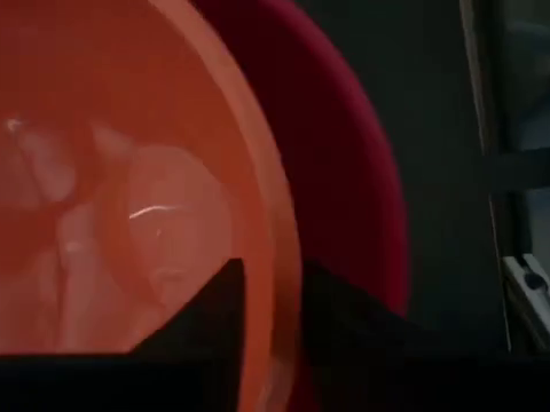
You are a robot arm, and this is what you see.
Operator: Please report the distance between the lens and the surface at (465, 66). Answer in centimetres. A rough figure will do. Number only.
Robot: 26
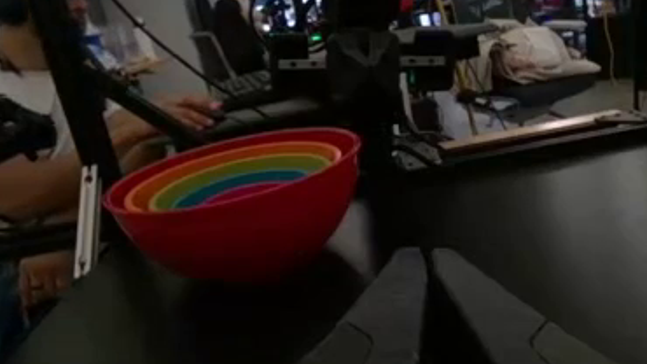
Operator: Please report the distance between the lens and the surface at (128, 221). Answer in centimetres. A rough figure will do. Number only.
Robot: 50
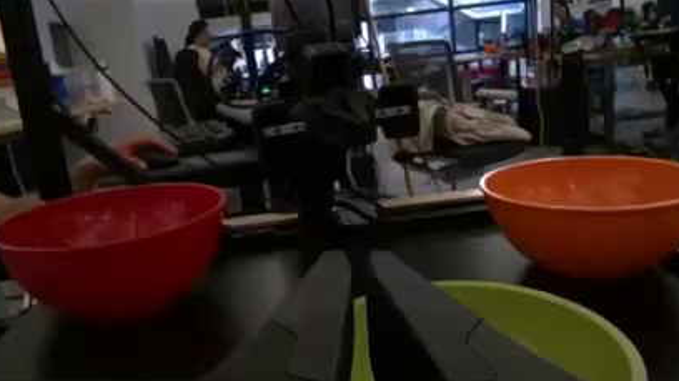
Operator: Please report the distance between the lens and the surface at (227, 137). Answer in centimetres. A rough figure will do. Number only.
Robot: 126
